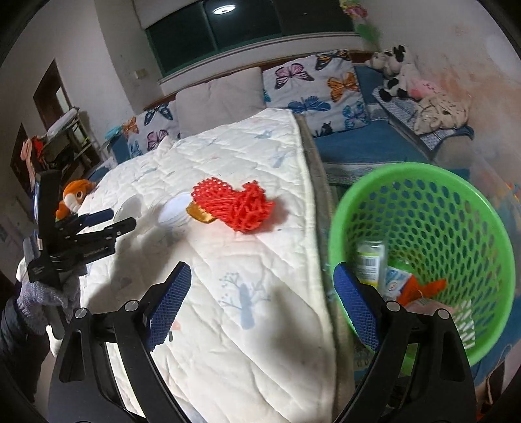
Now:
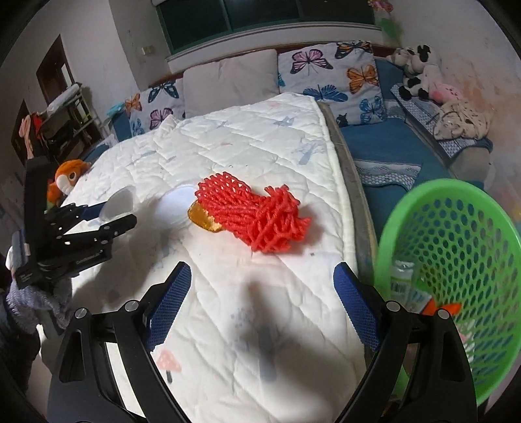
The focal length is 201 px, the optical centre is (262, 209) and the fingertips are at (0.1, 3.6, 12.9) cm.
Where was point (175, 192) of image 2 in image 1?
[176, 198]
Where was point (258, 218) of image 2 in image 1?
[234, 203]
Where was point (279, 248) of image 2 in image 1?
[252, 225]
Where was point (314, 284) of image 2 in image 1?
[281, 252]
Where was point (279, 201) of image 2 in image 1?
[249, 190]
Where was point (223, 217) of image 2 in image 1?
[211, 207]
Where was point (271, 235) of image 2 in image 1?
[244, 214]
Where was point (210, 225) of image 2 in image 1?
[203, 218]
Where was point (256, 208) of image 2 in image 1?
[234, 198]
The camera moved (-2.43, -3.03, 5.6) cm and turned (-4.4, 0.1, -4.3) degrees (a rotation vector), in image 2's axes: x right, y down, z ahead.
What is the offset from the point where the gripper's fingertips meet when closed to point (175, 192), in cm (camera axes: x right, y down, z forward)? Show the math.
Match in image 1: (176, 198)
Lens distortion: small
Corrected for the turn = (176, 198) rotated by (4.4, -0.1, 4.3) degrees = (177, 176)
Disparity in y = 176 - 192 = -16 px
Pixels from centre = 176 - 209 = -33 px
Depth = (focal length * move down - pixels from centre * move ahead) / disparity = (201 * (-3.03) - (-33) * 5.6) / (-16) = (-609.03 - (-184.8)) / (-16) = -424.23 / (-16) = 26.5 cm
Right of the camera: about -12.2 cm
Down from the camera: about -2.5 cm
Offset = (right, down, depth) - fingertips = (-12.2, -2.5, 26.5) - (0.1, 3.6, 12.9) = (-12.3, -6.1, 13.6) cm
Between the fingers? no
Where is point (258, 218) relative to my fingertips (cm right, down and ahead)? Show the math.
Match in image 1: (234, 203)
Lens distortion: small
Corrected for the turn = (234, 203) rotated by (4.4, -0.1, 4.3) degrees = (235, 185)
Disparity in y = 185 - 218 = -33 px
Pixels from centre = 185 - 209 = -24 px
Depth = (focal length * move down - pixels from centre * move ahead) / disparity = (201 * (-3.03) - (-24) * 5.6) / (-33) = (-609.03 - (-134.4)) / (-33) = -474.63 / (-33) = 14.4 cm
Right of the camera = (x - centre x) * depth / focal length = (258 - 262) * 14.4 / 201 = -0.3 cm
Down from the camera = (y - centre y) * depth / focal length = (218 - 209) * 14.4 / 201 = 0.6 cm
Offset = (right, down, depth) - fingertips = (-0.3, 0.6, 14.4) - (0.1, 3.6, 12.9) = (-0.4, -3.0, 1.5) cm
Between the fingers? no
